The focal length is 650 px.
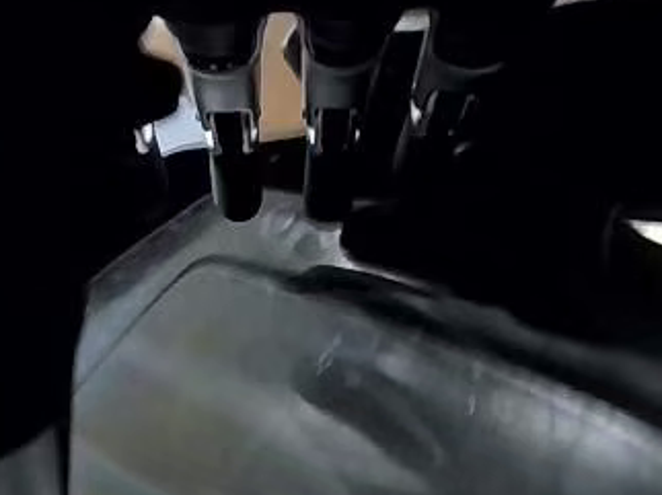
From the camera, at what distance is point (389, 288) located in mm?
174

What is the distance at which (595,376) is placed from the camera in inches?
5.36

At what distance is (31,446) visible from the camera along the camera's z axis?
0.214 feet

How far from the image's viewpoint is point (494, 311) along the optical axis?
156mm

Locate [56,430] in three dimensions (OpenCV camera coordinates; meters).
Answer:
(-0.031, 0.020, 0.069)

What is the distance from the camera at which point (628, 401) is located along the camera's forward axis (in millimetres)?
131

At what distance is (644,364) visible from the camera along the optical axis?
0.133m

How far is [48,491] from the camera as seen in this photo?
73mm

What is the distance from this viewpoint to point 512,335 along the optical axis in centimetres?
15.0

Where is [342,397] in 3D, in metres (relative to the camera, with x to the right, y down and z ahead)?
(0.003, 0.039, 0.163)

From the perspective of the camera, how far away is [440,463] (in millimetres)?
143
